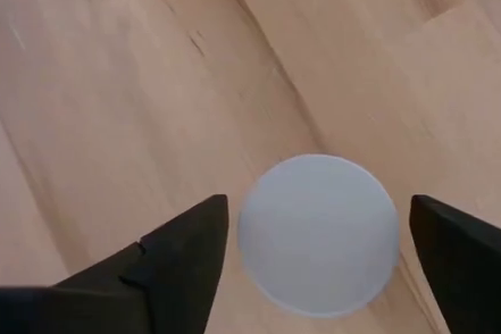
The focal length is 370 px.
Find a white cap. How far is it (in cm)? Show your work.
Location: (318, 220)
Opposite edges: (318, 155), (318, 316)
Size in the image = 316 - 155 = 161 px
True size: about 4.3 cm
Distance = focal length * true size / size in the image = 370 * 4.3 / 161 = 9.9 cm
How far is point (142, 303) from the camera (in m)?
0.056
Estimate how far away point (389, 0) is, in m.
0.173
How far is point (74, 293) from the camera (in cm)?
4.1
